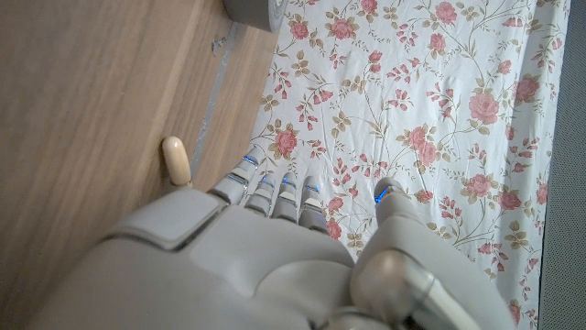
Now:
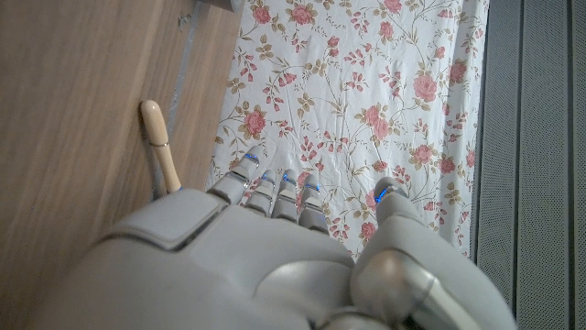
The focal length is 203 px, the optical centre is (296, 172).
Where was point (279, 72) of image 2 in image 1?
[315, 90]
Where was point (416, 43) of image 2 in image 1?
[473, 57]
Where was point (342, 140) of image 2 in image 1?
[381, 164]
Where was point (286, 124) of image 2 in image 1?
[319, 144]
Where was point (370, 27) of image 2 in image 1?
[418, 40]
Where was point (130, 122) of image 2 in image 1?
[149, 163]
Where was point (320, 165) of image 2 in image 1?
[353, 191]
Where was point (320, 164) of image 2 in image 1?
[353, 190]
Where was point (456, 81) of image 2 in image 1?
[524, 100]
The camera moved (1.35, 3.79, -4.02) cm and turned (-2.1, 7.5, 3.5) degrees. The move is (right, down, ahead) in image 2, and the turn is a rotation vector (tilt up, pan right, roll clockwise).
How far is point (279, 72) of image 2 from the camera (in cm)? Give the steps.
In image 1: (315, 90)
Lens distortion: small, but non-square pixels can throw off triangulation
Depth ≈ 58.1 cm
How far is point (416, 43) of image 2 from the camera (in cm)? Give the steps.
In image 1: (473, 57)
Lens distortion: small, but non-square pixels can throw off triangulation
Depth ≈ 67.1 cm
